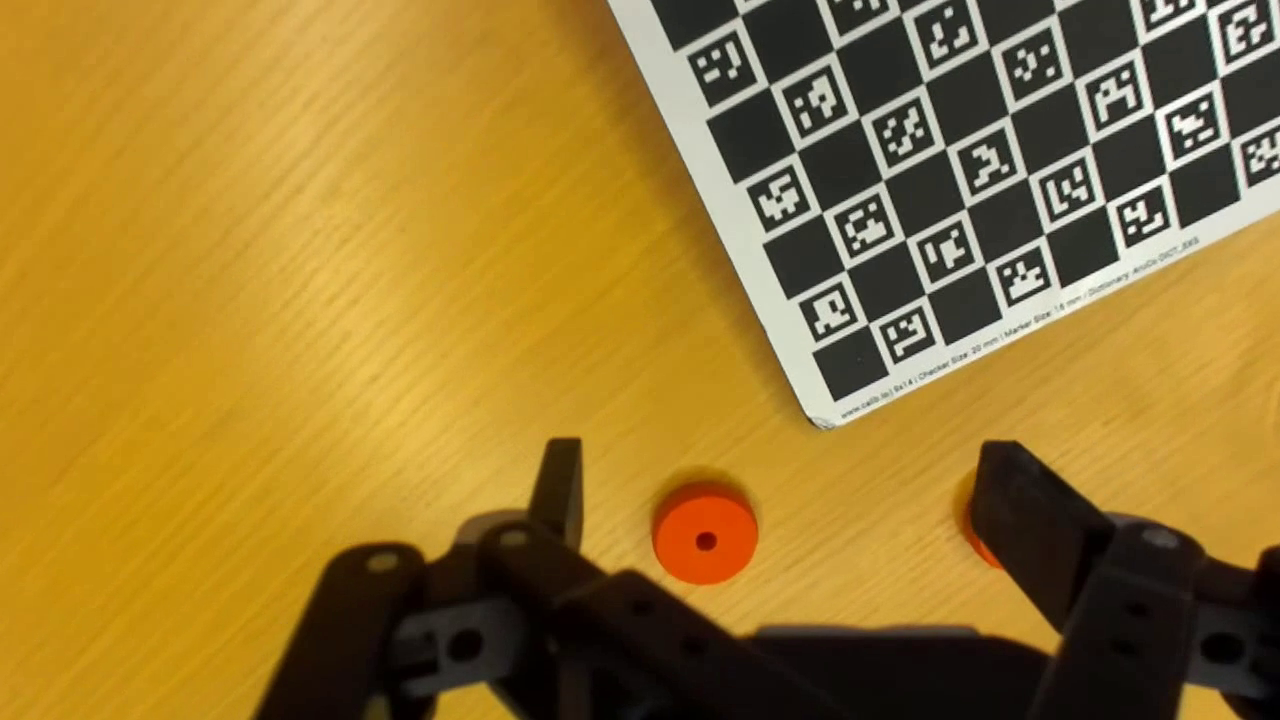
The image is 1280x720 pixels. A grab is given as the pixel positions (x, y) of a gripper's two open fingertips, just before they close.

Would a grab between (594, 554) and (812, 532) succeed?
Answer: Yes

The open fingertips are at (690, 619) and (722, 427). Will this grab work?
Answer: Yes

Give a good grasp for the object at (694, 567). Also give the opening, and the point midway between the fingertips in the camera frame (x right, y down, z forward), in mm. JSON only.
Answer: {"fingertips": [[624, 546], [783, 507]], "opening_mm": 58, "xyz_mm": [22, 57, 258]}

